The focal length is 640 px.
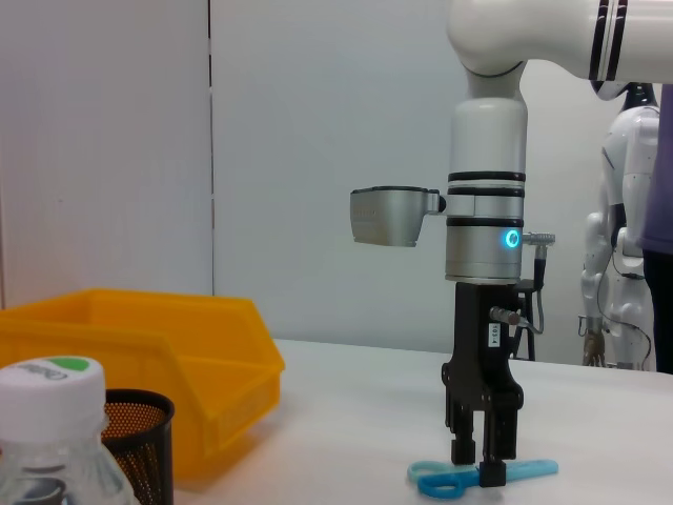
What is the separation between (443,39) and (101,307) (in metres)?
0.54

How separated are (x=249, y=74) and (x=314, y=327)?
374 mm

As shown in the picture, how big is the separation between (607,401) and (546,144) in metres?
1.91

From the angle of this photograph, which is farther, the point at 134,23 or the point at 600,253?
the point at 600,253

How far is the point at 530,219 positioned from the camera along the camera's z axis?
2.47 meters

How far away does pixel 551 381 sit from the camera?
0.74m

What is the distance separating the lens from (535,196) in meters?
2.45

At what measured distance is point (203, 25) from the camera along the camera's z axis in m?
0.90

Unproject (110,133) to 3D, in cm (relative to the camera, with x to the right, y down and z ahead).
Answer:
(-23.8, -13.3, 70.2)

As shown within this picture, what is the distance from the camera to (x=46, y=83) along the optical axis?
603mm

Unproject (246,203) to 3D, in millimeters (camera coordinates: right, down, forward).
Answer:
(-121, -76, 936)

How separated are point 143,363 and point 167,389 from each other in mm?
27

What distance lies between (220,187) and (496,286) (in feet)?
1.88

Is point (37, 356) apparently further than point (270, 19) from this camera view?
No

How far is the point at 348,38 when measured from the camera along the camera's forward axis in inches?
34.26

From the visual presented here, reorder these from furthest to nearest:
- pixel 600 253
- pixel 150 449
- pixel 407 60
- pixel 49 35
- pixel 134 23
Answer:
1. pixel 600 253
2. pixel 407 60
3. pixel 134 23
4. pixel 49 35
5. pixel 150 449

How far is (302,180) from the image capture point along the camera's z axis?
0.91m

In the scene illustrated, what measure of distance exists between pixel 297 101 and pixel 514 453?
1.953 ft

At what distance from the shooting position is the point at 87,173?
66.5cm

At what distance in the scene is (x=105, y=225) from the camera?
69.7cm

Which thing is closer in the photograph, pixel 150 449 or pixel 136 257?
pixel 150 449

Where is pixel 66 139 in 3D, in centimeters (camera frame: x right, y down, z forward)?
(-25.7, -11.3, 63.2)

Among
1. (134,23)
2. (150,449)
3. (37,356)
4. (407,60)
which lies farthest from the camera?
(407,60)
